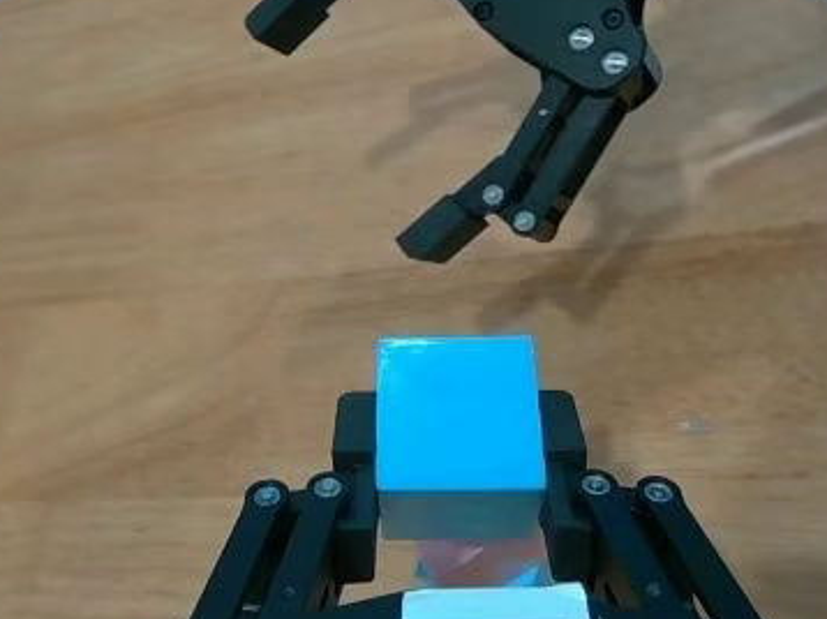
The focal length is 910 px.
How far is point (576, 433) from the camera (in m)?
0.156
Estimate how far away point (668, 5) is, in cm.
33.9
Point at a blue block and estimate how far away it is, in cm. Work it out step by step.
Location: (463, 467)
Endpoints: (460, 338), (460, 539)
Span in pixels = 539 - 338 = 201 px
Physical span ≈ 3.5 cm
Distance = focal length · physical span / span in pixels = 910 · 3.5 / 201 = 15.8 cm
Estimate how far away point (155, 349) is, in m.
0.325
